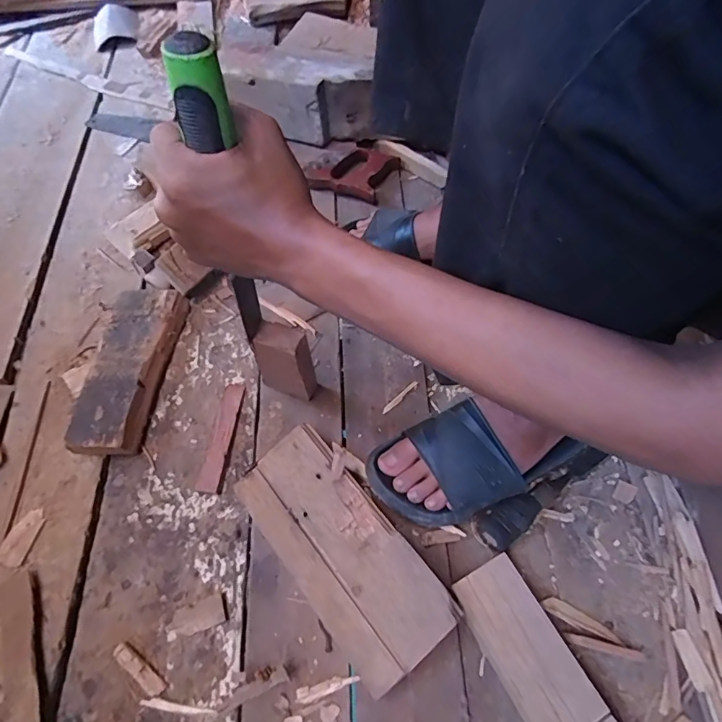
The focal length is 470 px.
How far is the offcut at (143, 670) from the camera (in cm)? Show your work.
Edge pixels: (117, 646), (161, 694)
Physical size ≈ 6.3 cm
Size in the image = sqrt((161 - 117)^2 + (694 - 646)^2) = 65 px
Distance from the camera = focal length * physical size / size in the image = 470 * 6.3 / 65 = 45.6 cm
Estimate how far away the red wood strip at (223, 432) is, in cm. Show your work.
Edge pixels: (234, 384), (206, 493)
Physical size ≈ 13.6 cm
Size in the image = sqrt((234 - 206)^2 + (493 - 384)^2) = 113 px
Distance from the camera = focal length * physical size / size in the image = 470 * 13.6 / 113 = 56.6 cm
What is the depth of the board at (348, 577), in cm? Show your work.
Edge pixels: (261, 459), (425, 658)
Physical size ≈ 25.4 cm
Size in the image = sqrt((425 - 261)^2 + (658 - 459)^2) = 258 px
Distance from the camera = focal length * physical size / size in the image = 470 * 25.4 / 258 = 46.3 cm
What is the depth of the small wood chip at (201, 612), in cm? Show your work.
Edge pixels: (168, 629), (225, 605)
Physical size ≈ 6.2 cm
Size in the image = sqrt((225 - 168)^2 + (629 - 605)^2) = 62 px
Distance from the camera = focal length * physical size / size in the image = 470 * 6.2 / 62 = 47.0 cm
